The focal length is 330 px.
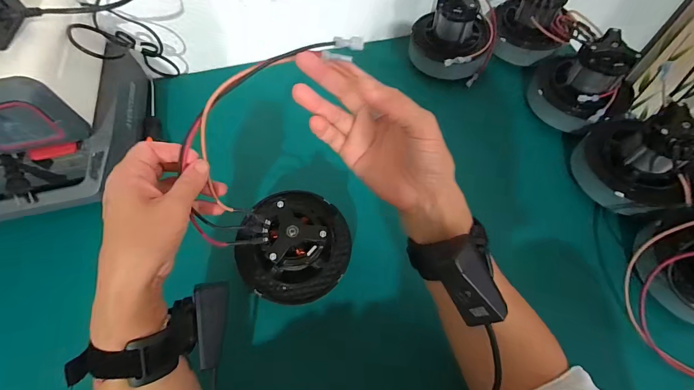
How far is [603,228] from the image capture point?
41.8 centimetres

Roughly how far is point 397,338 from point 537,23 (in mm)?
492

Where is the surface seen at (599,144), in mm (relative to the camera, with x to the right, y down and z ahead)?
(324, -65, 420)

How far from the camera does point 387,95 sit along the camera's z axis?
0.22 meters

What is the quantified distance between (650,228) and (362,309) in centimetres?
35.1

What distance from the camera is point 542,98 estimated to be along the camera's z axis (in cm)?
48.7

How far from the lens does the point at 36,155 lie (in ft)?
1.34

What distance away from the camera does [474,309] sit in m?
0.23

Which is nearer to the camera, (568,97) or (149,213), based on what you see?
(149,213)

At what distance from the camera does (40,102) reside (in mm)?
359

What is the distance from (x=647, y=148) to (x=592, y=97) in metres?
0.11

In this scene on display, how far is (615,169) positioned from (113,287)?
53.0 centimetres

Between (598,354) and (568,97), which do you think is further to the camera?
(568,97)

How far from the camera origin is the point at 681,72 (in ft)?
2.60

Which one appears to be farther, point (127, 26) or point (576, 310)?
point (127, 26)

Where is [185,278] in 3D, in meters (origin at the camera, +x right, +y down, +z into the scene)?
(-0.194, 0.100, 0.392)

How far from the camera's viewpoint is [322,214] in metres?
0.38

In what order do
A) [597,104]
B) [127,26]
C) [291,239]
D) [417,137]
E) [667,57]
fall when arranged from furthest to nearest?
[667,57]
[127,26]
[597,104]
[291,239]
[417,137]

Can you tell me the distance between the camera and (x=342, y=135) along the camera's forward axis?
27.8 cm

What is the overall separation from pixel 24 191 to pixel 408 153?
1.524 feet

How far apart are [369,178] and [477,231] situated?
0.10 meters

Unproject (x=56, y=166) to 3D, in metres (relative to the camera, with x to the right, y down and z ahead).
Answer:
(-0.390, -0.038, 0.439)

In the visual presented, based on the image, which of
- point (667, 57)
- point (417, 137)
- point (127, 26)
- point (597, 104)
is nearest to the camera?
point (417, 137)
